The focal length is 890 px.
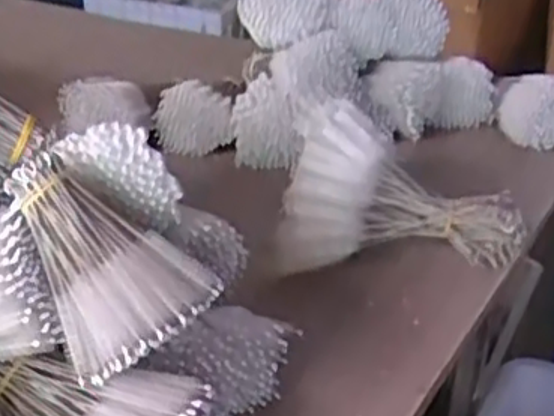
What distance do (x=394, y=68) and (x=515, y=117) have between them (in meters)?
0.138

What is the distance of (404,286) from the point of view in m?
0.752

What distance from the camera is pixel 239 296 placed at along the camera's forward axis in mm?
652

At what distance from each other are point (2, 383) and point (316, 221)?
29.5 centimetres

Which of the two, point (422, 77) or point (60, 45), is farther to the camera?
point (60, 45)

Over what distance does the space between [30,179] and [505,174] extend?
0.532m

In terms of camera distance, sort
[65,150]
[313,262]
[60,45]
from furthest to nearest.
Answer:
[60,45] → [313,262] → [65,150]

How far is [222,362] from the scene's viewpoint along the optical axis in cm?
59.5

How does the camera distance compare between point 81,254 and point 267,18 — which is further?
point 267,18

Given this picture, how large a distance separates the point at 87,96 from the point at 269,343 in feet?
1.604

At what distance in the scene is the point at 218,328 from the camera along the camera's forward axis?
1.951 feet

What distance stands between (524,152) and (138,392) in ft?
1.925

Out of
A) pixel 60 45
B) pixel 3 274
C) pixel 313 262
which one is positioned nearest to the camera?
pixel 3 274

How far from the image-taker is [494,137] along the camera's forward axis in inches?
39.55

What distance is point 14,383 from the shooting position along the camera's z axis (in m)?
0.545

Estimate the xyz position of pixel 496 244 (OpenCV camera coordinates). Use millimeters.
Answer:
(182, 30, 765)

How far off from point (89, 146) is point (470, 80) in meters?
0.542

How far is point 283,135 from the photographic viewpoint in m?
0.958

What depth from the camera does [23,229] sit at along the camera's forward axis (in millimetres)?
545

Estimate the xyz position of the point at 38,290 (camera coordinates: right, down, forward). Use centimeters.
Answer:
(-14.5, 5.0, 52.9)

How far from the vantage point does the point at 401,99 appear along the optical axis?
0.977 meters

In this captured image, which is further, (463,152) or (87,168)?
(463,152)

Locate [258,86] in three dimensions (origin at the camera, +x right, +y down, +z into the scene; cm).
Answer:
(-2.0, -13.3, 97.5)
